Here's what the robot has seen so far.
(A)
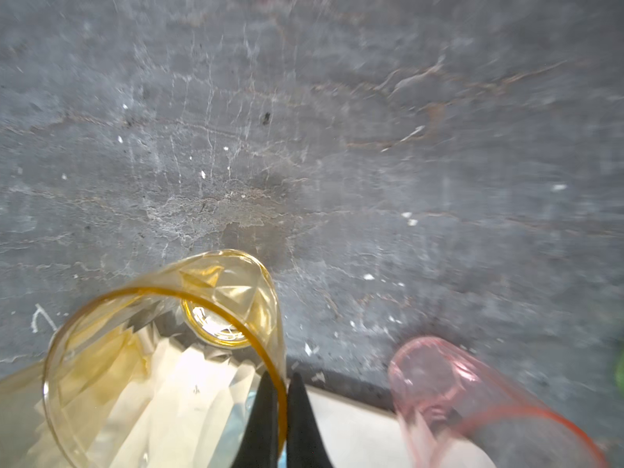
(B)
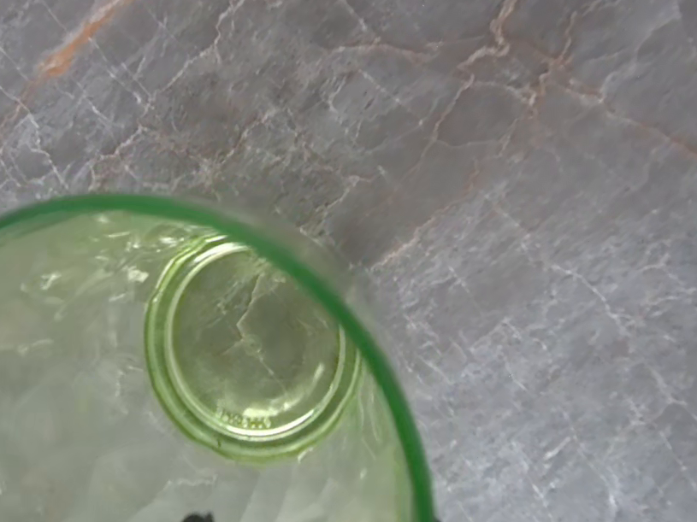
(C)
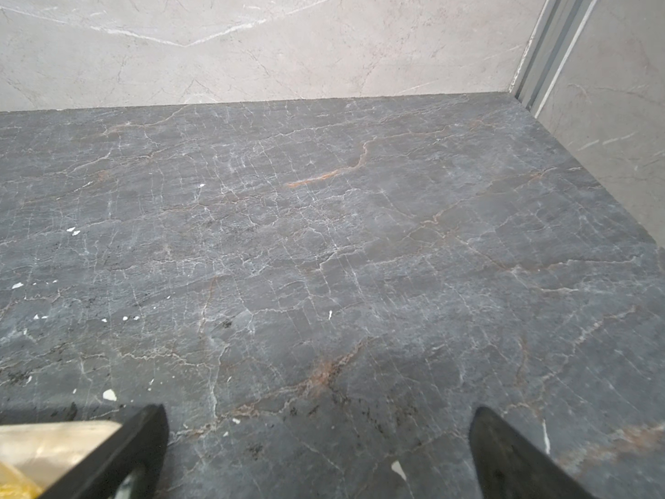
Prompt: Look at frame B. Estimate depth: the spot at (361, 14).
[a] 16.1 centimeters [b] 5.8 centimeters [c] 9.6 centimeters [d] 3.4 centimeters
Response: [a]

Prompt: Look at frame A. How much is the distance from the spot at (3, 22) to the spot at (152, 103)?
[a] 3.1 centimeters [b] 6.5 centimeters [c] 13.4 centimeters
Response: [c]

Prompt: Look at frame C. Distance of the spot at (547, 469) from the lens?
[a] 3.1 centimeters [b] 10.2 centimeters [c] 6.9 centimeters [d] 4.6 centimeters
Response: [c]

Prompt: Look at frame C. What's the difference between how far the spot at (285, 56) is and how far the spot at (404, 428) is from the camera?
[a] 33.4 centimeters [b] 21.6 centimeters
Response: [b]

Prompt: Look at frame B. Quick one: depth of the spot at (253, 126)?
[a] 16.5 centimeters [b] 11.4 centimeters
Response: [a]

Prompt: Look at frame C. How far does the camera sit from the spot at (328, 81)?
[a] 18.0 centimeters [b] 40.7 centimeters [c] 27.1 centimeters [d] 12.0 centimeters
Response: [b]

